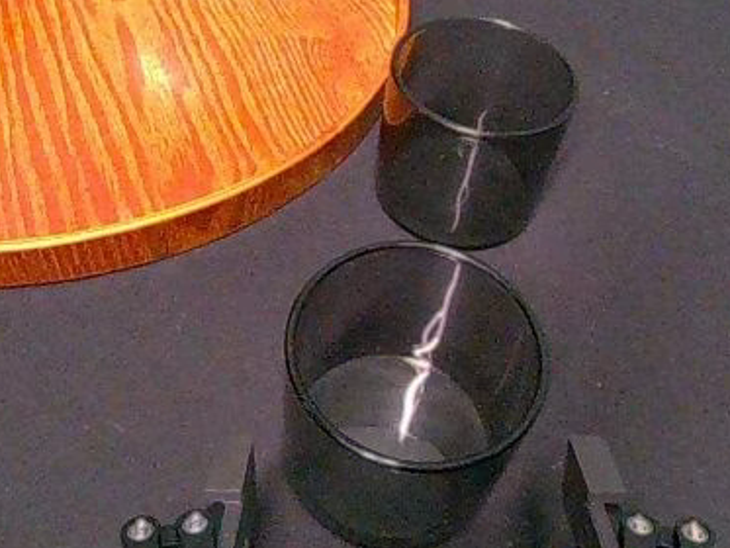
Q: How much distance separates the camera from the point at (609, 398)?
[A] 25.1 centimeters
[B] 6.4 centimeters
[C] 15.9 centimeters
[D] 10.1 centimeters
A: A
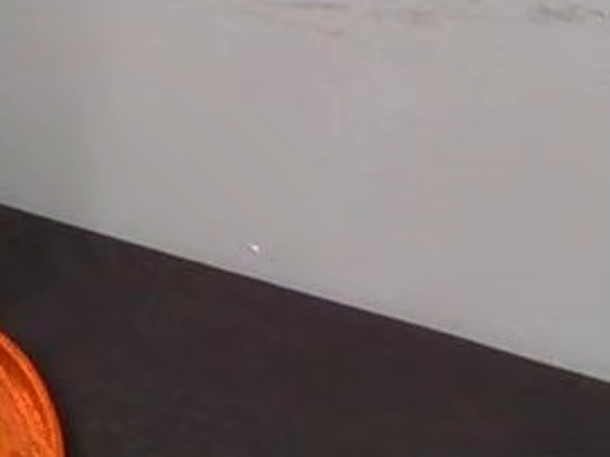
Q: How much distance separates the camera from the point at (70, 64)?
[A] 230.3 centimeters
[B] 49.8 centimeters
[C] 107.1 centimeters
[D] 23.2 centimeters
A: B
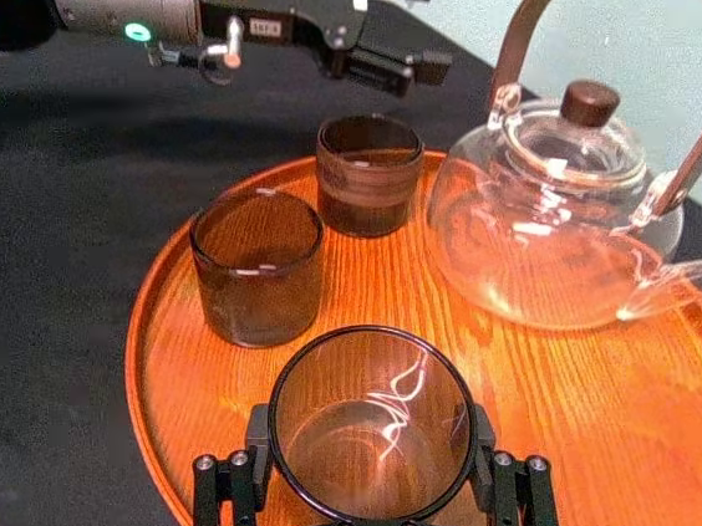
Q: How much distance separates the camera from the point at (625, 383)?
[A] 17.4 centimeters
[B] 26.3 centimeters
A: B
